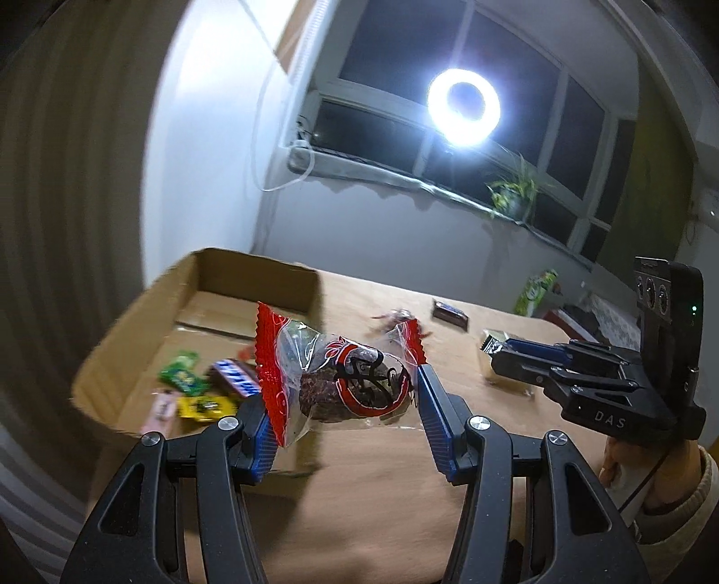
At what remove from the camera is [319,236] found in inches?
33.45

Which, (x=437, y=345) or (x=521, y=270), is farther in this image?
(x=521, y=270)

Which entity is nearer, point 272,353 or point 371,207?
point 272,353

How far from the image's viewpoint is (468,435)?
75mm

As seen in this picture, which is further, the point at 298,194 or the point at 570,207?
the point at 570,207

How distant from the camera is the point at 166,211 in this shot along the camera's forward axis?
220mm

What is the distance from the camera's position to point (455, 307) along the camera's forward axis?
46.7 cm

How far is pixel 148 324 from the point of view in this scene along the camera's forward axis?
0.199m

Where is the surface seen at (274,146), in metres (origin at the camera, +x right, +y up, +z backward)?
(-0.224, 0.439, -0.681)

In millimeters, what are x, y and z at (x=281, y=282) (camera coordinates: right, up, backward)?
(-89, 22, -335)

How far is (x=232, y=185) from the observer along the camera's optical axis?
0.429m

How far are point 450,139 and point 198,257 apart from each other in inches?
35.58

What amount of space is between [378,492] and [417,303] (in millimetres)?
347

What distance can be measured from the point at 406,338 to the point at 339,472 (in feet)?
0.434

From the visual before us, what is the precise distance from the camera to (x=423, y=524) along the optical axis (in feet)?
0.503

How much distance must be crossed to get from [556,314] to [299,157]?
3.570 ft

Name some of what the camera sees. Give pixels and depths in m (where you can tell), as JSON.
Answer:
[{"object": "cardboard box", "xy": [198, 287], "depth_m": 0.317}, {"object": "red-and-clear snack packet", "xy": [342, 373]}]

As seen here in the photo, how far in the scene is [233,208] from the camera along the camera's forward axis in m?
0.481
